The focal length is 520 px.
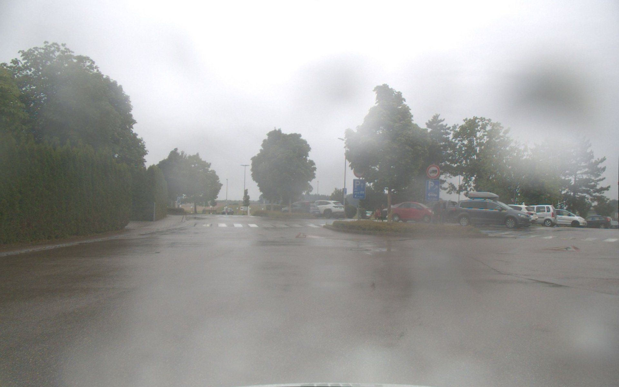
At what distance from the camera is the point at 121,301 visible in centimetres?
742

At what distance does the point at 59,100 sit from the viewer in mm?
25840

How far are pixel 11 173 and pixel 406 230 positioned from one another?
1485 centimetres

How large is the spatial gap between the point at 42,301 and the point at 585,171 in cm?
7289

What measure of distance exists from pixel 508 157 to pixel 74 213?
60.4 meters

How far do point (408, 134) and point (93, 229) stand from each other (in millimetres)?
13457

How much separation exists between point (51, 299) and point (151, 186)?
1249 cm

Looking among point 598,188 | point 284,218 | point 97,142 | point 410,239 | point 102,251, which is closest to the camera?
point 102,251

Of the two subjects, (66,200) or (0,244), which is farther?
(66,200)

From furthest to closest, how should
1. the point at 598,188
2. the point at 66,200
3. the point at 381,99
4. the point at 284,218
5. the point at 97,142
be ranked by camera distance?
the point at 598,188
the point at 284,218
the point at 97,142
the point at 381,99
the point at 66,200

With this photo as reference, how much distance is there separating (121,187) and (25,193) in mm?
6342

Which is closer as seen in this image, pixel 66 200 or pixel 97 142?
pixel 66 200

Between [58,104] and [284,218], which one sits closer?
[58,104]

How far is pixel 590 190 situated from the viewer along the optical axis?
69.3 metres

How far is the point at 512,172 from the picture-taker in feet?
231

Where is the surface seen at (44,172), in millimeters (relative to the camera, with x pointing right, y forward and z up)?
(-8475, 16373, 541)

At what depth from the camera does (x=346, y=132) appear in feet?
81.4

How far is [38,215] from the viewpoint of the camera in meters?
16.0

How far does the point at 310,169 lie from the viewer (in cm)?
4454

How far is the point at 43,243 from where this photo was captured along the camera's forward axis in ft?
52.5

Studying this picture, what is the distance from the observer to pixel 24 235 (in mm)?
15460

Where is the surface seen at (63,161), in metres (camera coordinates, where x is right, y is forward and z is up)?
(-8.40, 17.37, 0.92)

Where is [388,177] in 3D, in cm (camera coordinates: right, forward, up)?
(333, 2345, 56)
